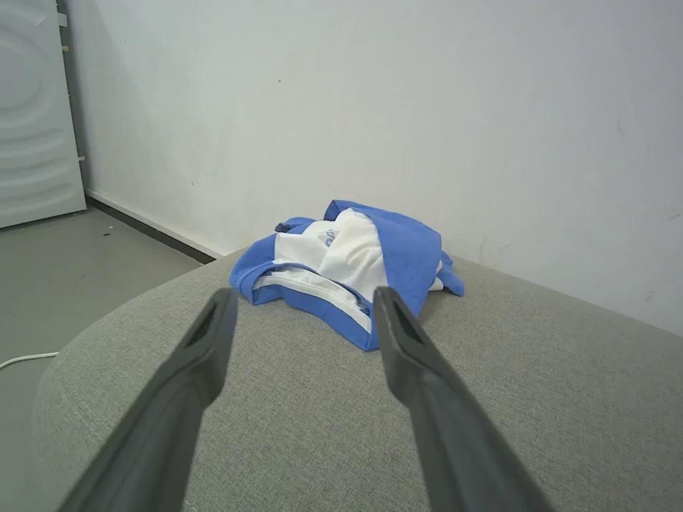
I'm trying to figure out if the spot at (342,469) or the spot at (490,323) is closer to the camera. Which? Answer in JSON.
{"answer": "spot at (342,469)"}
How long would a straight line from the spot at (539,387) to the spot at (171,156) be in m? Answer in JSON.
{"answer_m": 1.093}
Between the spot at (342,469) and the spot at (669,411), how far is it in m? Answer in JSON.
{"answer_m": 0.272}
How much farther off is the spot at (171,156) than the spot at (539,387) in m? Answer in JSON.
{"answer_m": 0.746}
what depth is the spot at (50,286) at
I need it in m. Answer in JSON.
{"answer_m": 0.914}
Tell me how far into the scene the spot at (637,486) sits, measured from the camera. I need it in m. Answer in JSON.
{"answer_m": 0.233}
